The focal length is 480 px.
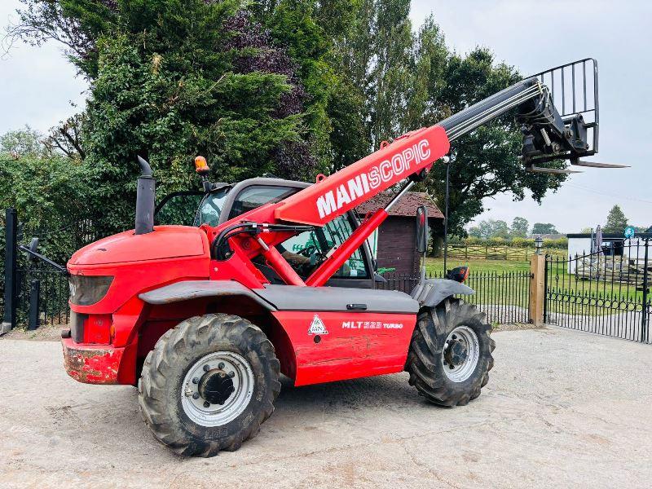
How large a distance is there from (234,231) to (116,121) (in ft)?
28.1

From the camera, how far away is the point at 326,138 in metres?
21.0

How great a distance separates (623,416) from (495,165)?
30.5m

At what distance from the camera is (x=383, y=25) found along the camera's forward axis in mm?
28562

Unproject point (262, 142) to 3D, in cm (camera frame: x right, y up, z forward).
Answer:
(-173, 281, 1331)

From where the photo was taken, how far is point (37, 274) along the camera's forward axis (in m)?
9.55

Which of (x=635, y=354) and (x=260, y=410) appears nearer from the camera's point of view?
(x=260, y=410)

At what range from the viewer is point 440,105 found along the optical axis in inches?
1262

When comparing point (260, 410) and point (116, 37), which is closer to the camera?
point (260, 410)

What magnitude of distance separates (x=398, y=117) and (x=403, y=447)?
25.4 metres

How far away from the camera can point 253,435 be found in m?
4.02

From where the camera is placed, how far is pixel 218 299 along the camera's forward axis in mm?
4434

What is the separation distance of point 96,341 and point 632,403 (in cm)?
586

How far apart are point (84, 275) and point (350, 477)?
2.66 m

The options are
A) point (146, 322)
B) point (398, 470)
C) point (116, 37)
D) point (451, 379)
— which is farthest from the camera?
point (116, 37)

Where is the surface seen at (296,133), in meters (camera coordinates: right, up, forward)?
(-0.86, 3.21, 13.97)

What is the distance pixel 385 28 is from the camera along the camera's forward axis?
28.7m

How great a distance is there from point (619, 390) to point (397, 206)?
865 centimetres

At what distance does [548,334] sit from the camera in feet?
33.0

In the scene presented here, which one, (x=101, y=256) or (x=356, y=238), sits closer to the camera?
(x=101, y=256)

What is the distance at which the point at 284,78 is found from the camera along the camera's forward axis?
1389cm

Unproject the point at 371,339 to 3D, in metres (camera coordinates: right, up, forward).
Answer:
(0.44, -0.93, 4.76)

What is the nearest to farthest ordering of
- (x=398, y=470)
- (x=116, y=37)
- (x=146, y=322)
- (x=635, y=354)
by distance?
(x=398, y=470) → (x=146, y=322) → (x=635, y=354) → (x=116, y=37)
